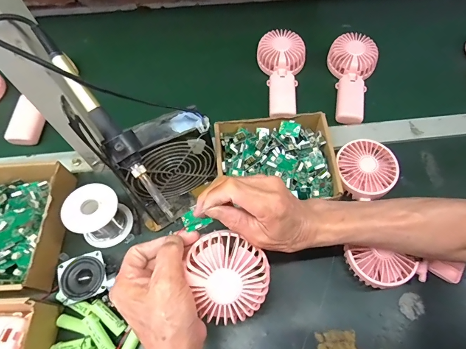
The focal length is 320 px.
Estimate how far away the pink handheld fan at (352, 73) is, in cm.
58.2
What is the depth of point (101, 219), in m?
0.399
